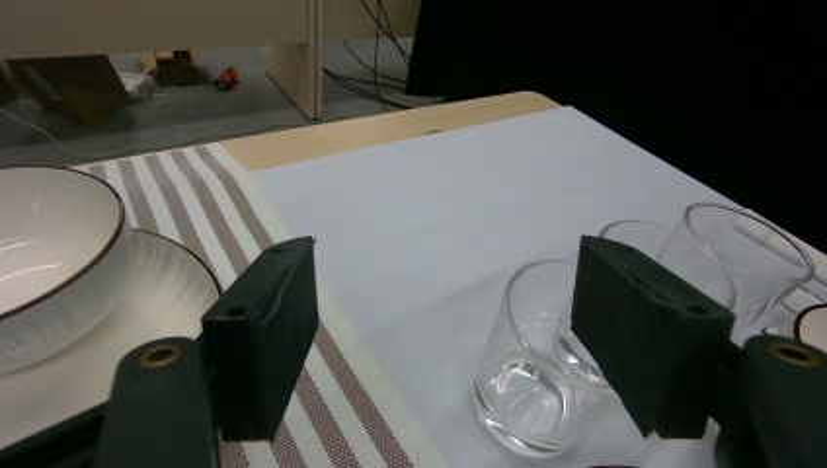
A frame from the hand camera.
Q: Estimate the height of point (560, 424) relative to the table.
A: About 1.8 inches
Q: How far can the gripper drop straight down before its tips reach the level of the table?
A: About 5.9 inches
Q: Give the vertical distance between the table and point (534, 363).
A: About 3.2 inches
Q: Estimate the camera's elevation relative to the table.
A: About 9.0 inches
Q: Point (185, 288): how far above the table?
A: About 0.7 inches
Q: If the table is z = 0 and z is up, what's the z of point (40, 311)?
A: About 2.7 inches
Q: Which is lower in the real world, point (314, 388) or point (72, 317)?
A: Point (314, 388)
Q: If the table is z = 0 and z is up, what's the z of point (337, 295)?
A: About 0.0 inches
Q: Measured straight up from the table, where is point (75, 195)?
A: About 2.6 inches
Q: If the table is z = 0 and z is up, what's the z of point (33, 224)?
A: About 2.0 inches
